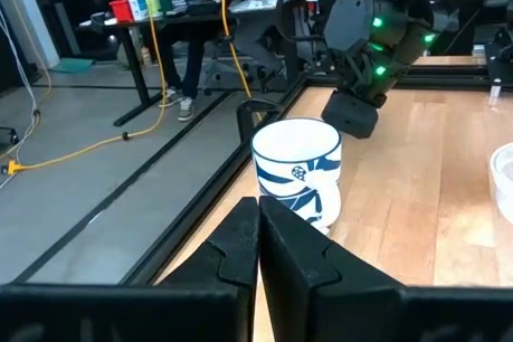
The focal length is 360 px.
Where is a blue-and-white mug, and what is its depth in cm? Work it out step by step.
Position in the image: (297, 142)
Opposite edges: (257, 176), (340, 176)
Span in pixels = 340 − 257 = 83 px
Real span ≈ 7.6 cm
Distance = focal length × real span / span in pixels = 360 × 7.6 / 83 = 33.0 cm
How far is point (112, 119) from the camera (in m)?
3.137
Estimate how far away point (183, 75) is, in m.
3.225
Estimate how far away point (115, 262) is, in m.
1.634
